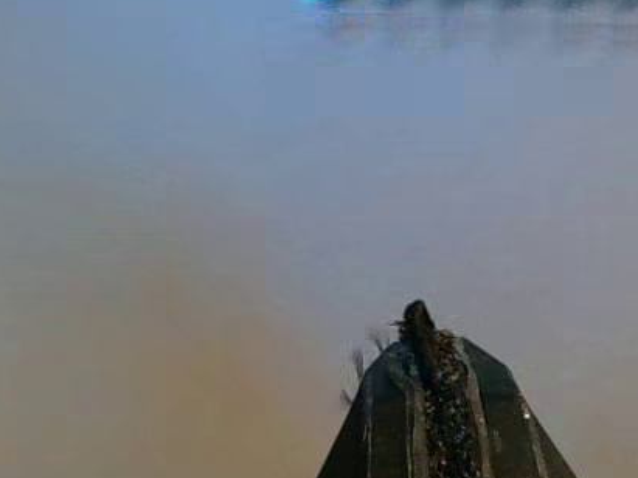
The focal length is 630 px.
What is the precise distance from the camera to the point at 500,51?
1.428ft

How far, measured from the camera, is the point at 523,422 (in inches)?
3.14

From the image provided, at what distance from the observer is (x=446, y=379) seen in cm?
8.7

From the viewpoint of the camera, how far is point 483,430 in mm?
79

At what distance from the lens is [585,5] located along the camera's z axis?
42.0 centimetres

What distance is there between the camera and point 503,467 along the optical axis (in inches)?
2.93

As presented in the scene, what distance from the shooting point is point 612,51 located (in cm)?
42.4

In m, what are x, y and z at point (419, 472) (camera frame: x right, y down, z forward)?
(0.012, 0.029, 0.075)

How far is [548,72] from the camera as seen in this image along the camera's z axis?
43.4 centimetres

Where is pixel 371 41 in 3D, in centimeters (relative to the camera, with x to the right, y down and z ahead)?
(3.7, -13.7, 44.7)

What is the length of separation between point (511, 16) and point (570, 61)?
0.168 ft

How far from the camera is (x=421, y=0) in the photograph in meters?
0.43

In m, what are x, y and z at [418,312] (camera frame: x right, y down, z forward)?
(0.017, 0.013, 0.107)
